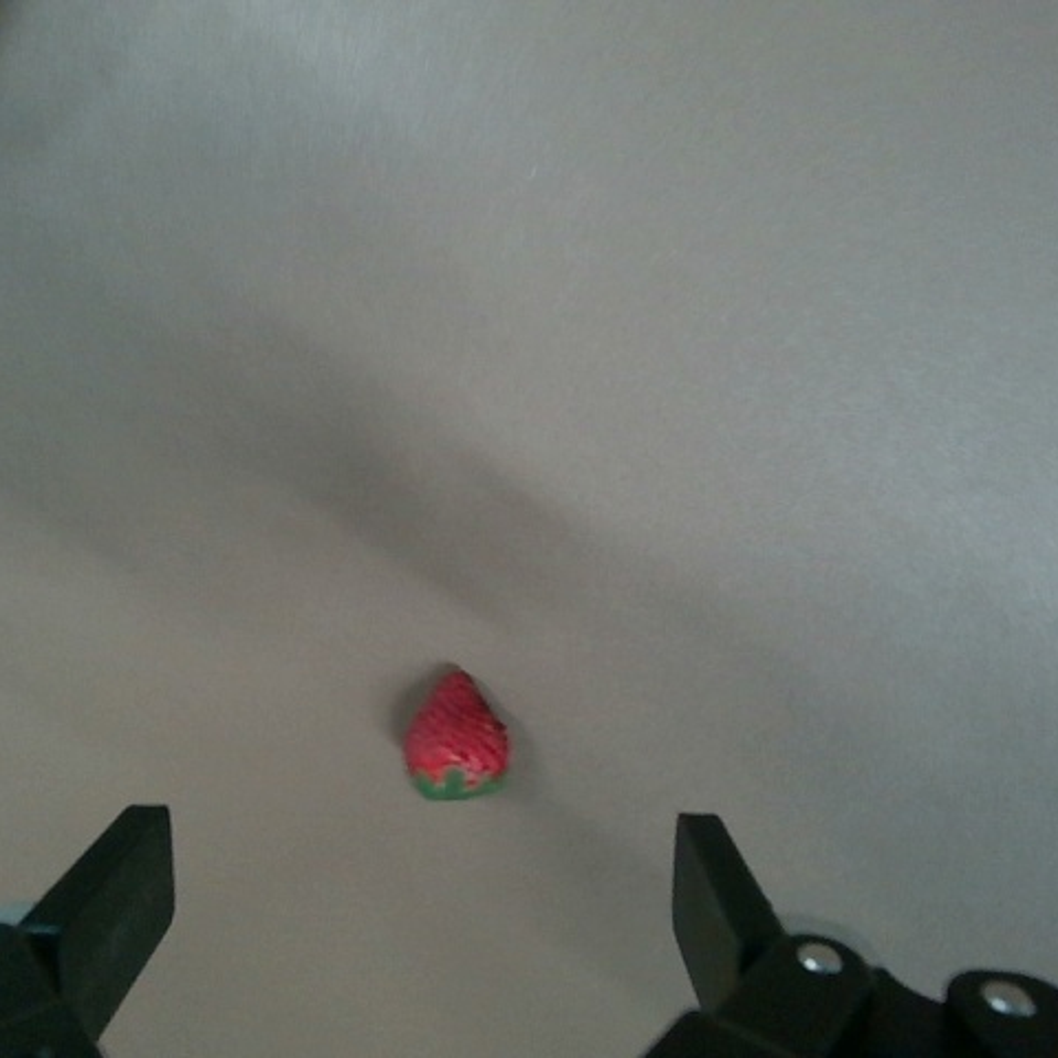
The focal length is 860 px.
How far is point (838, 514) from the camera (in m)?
0.232
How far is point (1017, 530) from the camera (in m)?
0.227
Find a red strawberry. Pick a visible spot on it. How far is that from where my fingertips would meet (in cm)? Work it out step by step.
Where the fingertips would meet: pixel (425, 861), depth ≈ 16.4 cm
Red strawberry: pixel (455, 743), depth ≈ 24.2 cm
Ahead = object depth - fingertip depth = 24.2 - 16.4 = 7.8 cm
Right of the fingertips ≈ 0.4 cm
Down from the fingertips ≈ -0.4 cm
Total distance = √(ahead² + right² + down²) = √(7.8² + 0.4² + (-0.4)²) = 7.8 cm
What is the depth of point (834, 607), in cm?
23.9
